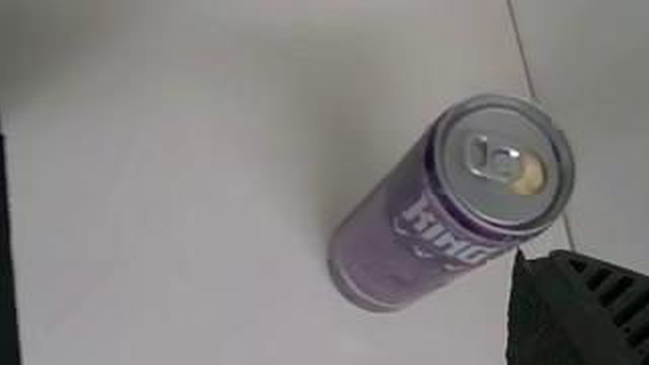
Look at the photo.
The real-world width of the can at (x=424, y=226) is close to 5.1cm.
